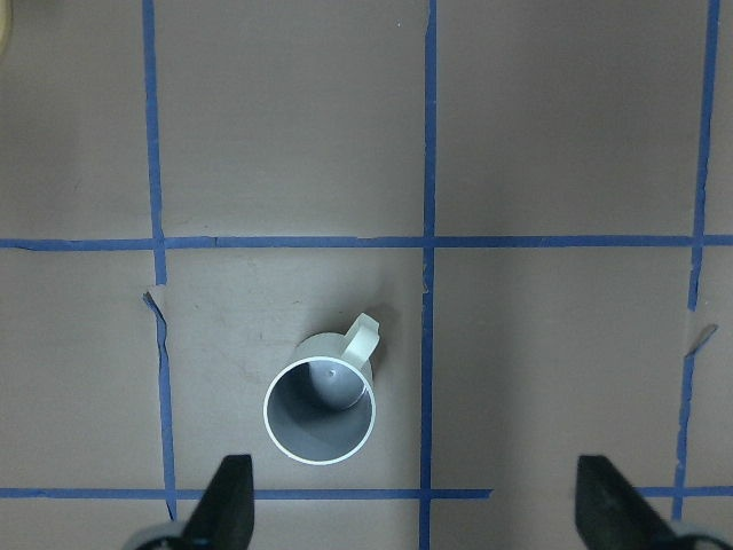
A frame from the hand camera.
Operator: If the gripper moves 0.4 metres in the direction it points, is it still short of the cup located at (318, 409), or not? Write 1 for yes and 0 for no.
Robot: 0
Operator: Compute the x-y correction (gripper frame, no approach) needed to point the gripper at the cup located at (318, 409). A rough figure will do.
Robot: Left: 0.06 metres, then down: 0.09 metres.
